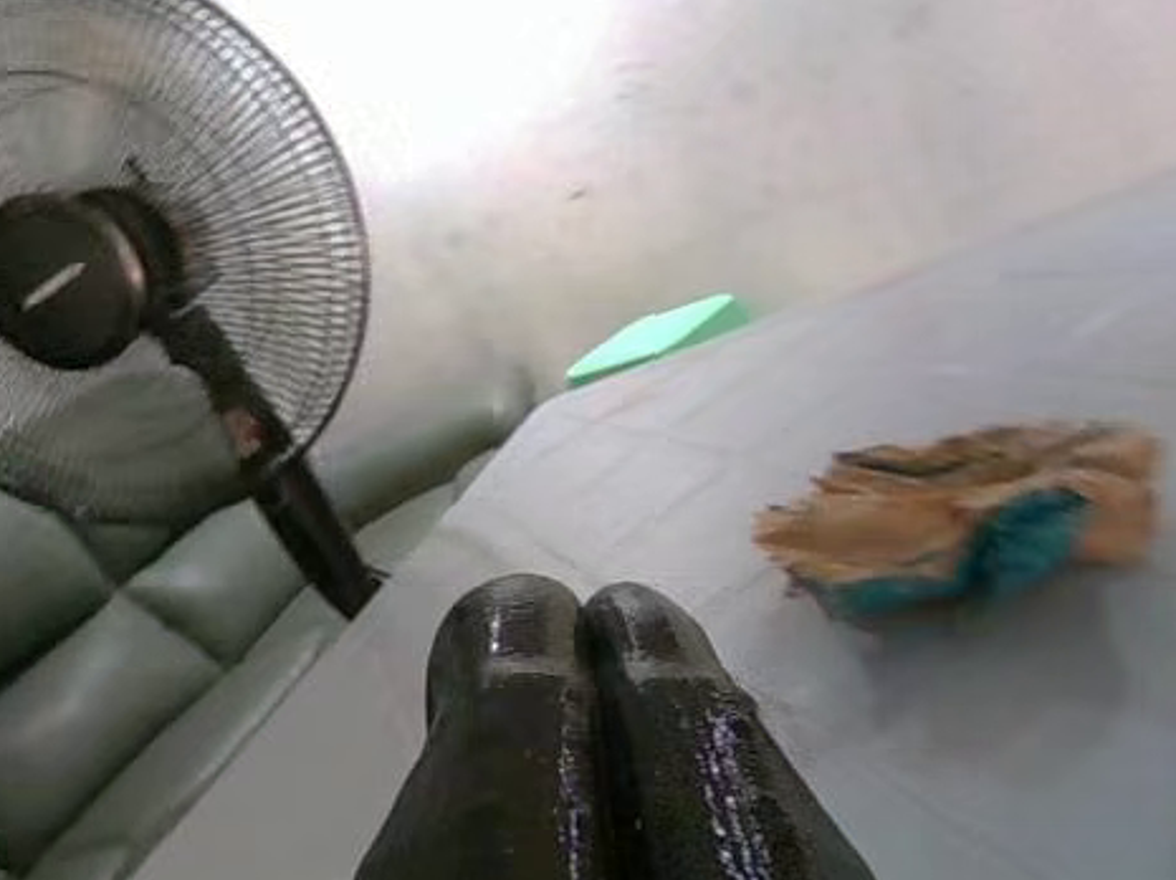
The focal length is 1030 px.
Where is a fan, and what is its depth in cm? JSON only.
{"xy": [84, 206], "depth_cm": 72.7}
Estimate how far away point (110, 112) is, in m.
0.727
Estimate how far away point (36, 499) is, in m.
0.851
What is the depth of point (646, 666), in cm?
8.1
